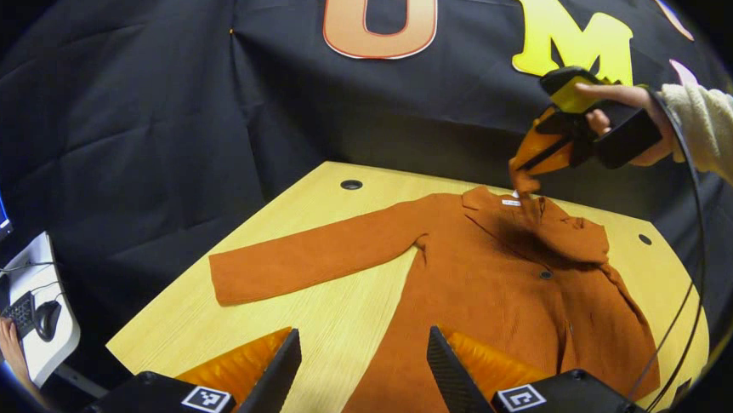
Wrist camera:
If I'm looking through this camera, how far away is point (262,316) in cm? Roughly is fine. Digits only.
29
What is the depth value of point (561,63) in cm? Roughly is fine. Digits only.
40
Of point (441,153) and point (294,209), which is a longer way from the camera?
point (441,153)
